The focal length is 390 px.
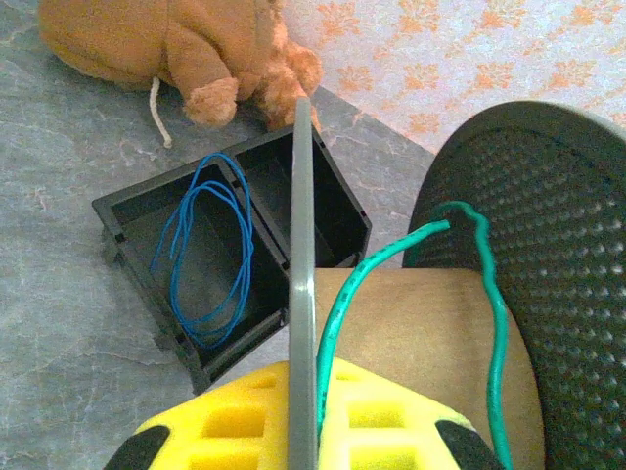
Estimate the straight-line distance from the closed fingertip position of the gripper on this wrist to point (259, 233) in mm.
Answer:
269

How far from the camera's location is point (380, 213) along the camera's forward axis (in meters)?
0.560

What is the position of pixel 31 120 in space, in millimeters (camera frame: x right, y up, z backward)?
(-255, 106, -351)

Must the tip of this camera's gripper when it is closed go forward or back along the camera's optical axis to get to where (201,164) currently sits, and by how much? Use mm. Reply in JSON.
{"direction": "forward", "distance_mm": 244}

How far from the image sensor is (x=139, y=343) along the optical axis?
1.146 ft

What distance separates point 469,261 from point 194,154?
0.349m

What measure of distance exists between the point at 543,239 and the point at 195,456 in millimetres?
110

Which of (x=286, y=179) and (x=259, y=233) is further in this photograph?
(x=286, y=179)

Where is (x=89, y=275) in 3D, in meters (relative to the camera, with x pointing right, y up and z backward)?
(-0.196, -0.036, -0.343)

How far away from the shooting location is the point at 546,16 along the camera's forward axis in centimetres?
43.6

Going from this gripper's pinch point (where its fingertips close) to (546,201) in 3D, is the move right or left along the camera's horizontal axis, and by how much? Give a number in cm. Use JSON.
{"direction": "right", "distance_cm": 7.1}

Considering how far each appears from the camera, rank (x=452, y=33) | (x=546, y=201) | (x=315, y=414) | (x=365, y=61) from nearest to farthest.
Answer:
(x=315, y=414) < (x=546, y=201) < (x=452, y=33) < (x=365, y=61)

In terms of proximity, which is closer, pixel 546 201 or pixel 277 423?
pixel 277 423

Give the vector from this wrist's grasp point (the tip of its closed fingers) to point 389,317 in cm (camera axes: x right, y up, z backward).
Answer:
(2.5, 0.8, -3.0)

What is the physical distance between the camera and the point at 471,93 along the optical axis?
0.550 m

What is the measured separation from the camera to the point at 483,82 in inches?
20.91

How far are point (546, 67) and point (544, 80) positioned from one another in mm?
24

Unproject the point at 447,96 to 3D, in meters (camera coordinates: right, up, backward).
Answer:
(0.204, 0.204, -0.561)

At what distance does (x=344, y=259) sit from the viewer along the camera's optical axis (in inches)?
17.99

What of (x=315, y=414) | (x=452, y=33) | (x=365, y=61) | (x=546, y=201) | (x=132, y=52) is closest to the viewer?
(x=315, y=414)

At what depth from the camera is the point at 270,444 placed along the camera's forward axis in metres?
0.059

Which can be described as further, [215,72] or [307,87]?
[307,87]

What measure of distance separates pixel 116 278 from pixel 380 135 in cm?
43.6

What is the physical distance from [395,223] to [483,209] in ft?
1.414

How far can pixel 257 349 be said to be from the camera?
407 millimetres

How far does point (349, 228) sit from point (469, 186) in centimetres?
30.1

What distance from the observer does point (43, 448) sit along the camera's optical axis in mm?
295
